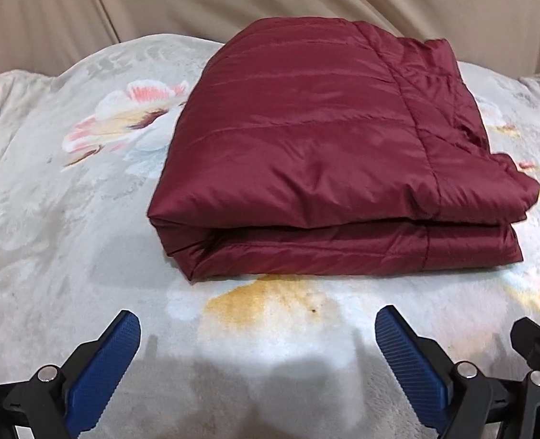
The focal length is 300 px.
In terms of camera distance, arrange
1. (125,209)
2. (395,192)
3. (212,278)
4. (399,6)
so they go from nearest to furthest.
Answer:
1. (395,192)
2. (212,278)
3. (125,209)
4. (399,6)

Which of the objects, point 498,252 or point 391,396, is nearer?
point 391,396

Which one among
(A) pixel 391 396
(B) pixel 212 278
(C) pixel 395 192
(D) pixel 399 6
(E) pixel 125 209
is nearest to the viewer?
(A) pixel 391 396

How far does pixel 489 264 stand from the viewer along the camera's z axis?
0.496ft

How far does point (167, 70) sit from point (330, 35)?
0.322 m

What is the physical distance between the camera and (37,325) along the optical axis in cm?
13.3

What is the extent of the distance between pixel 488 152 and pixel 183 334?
8.64 inches

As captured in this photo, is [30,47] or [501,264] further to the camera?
[30,47]

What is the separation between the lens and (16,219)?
21.8cm

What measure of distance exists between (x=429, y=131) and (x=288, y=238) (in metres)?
0.111

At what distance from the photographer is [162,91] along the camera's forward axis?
404 mm

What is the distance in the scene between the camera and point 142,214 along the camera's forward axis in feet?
0.691

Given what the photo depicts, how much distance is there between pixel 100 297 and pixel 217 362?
85 mm

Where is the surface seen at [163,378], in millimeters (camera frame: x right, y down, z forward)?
(-50, 75, 119)

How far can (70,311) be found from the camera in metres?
0.143

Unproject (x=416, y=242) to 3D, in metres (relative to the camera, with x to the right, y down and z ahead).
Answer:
(0.082, 0.013, 0.150)

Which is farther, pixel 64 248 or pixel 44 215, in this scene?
pixel 44 215

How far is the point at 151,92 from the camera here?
399mm

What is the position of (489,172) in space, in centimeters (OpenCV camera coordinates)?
(13.3, -2.9, 14.0)

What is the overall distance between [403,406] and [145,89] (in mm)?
486

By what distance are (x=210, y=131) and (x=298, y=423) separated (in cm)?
15.4

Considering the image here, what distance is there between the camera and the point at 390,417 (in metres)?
0.101

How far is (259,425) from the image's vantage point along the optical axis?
103 millimetres
